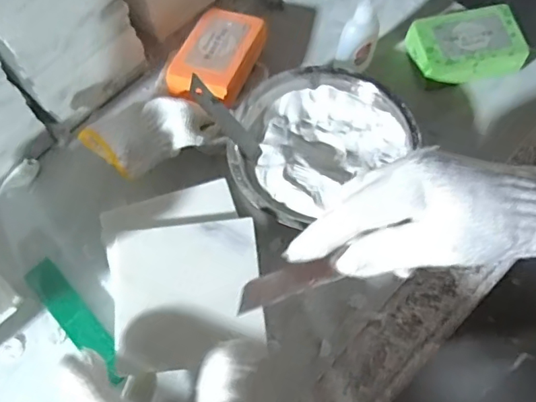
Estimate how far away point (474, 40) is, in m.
0.472
